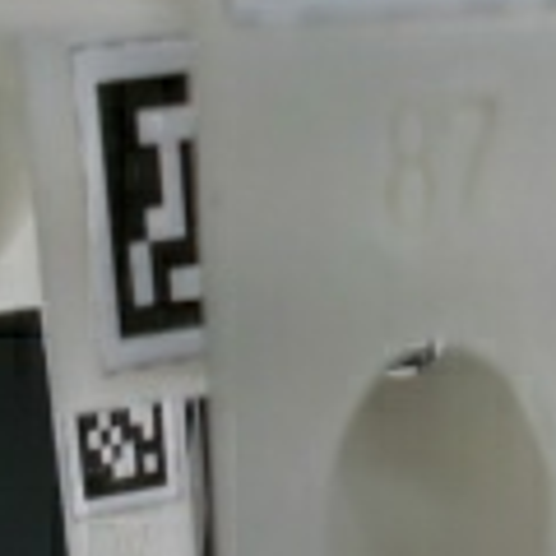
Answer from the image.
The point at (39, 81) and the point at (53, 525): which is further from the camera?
the point at (53, 525)
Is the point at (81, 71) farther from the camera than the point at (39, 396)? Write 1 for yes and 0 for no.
0
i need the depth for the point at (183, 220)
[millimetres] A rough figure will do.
about 98 millimetres
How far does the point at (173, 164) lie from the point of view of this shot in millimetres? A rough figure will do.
about 97 millimetres
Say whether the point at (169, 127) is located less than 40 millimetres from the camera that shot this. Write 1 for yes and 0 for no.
0
